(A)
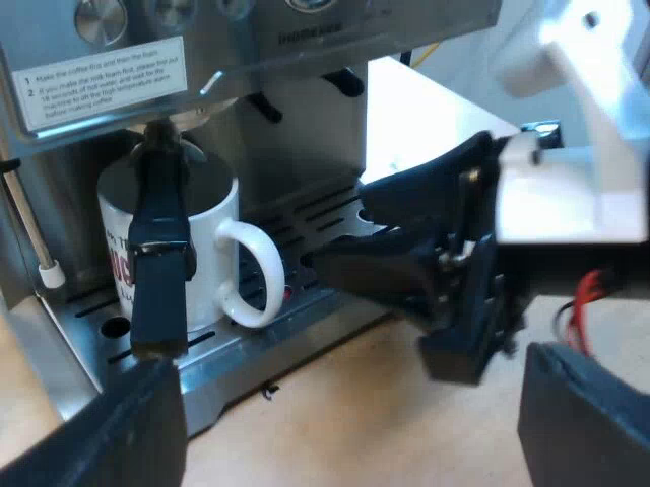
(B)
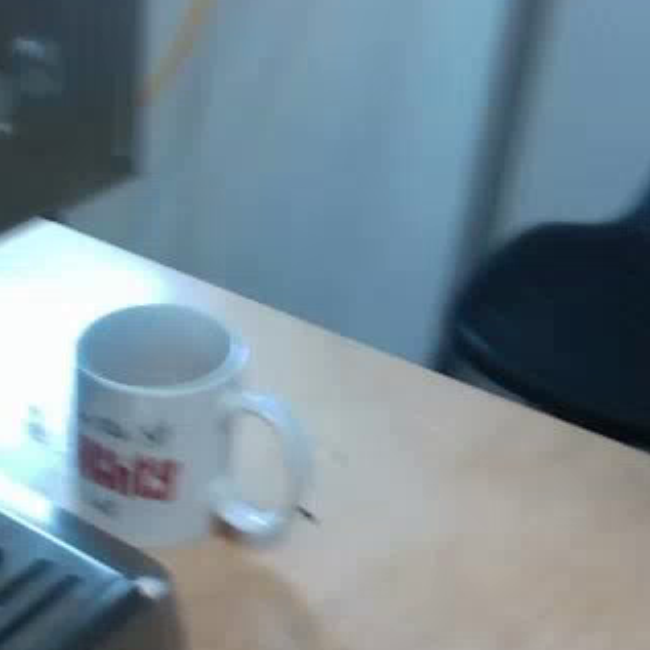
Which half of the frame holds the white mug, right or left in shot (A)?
Left
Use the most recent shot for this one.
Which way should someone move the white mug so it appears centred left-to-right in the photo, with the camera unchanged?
Right
